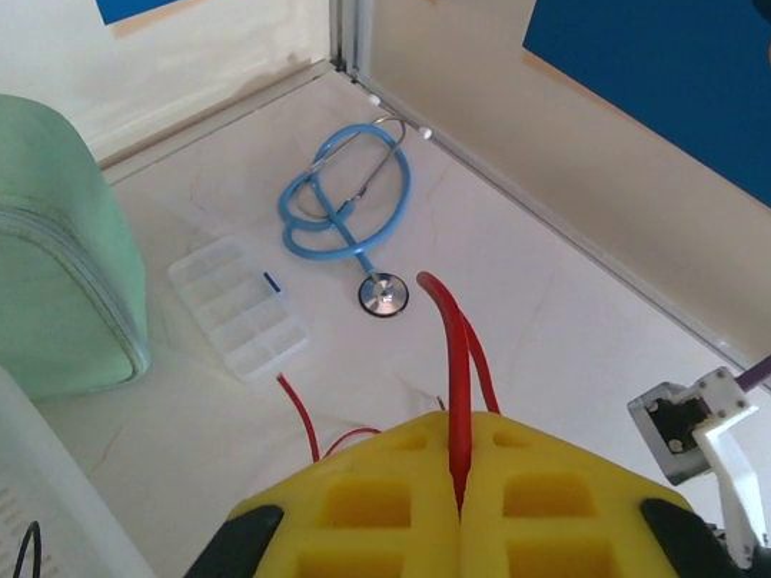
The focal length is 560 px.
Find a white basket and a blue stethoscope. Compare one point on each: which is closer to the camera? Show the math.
White basket: at (40, 485), depth ≈ 31.3 cm
Blue stethoscope: at (384, 291), depth ≈ 51.3 cm
Depths: 31.3 < 51.3
Answer: white basket
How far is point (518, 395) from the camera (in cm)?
48.3
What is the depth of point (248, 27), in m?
0.606
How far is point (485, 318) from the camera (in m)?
0.522
